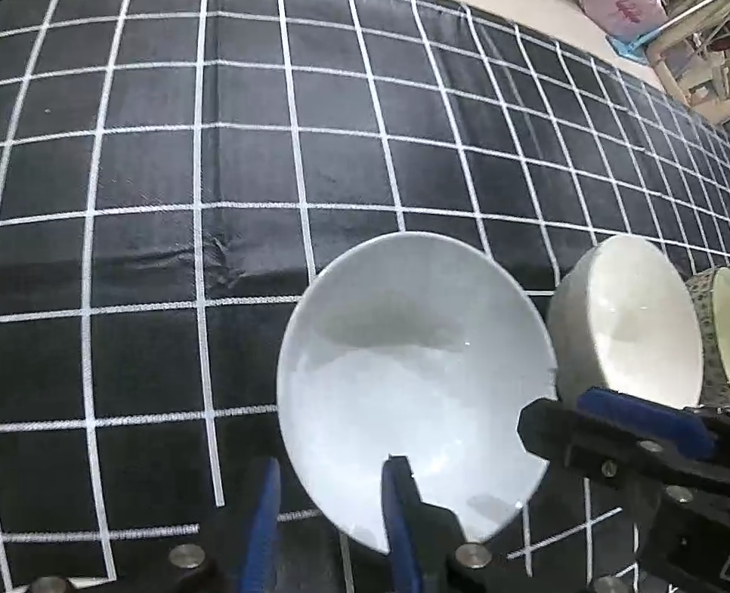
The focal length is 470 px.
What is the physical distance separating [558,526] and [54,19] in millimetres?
439

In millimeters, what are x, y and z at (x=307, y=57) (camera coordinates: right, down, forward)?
(-32, -149, 259)

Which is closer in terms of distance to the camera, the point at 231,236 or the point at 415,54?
the point at 231,236

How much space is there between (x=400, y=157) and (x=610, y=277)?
138mm

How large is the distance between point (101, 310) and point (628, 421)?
8.49 inches

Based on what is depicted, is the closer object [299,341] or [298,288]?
[299,341]

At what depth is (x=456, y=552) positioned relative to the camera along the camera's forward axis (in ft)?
0.247

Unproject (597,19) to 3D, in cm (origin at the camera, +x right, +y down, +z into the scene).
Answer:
(92.8, -111.3, 142.2)

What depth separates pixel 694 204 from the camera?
40.1 centimetres

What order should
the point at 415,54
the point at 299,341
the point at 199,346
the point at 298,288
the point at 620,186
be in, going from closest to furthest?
1. the point at 299,341
2. the point at 199,346
3. the point at 298,288
4. the point at 415,54
5. the point at 620,186

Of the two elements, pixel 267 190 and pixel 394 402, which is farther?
pixel 267 190

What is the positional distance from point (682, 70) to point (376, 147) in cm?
217.9

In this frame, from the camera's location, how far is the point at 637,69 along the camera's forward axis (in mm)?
1463

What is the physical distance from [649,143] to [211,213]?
42.7 centimetres

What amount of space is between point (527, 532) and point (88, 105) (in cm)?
33.3

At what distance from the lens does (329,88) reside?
0.842 feet

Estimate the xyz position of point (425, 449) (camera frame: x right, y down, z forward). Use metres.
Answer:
(0.027, 0.067, 0.197)

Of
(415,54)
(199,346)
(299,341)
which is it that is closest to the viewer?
(299,341)

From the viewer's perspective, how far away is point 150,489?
163 mm

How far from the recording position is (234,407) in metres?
0.187

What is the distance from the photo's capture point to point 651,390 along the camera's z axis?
0.803 feet

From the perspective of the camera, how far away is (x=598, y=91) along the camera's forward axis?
1.250ft

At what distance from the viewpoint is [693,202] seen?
40.2cm
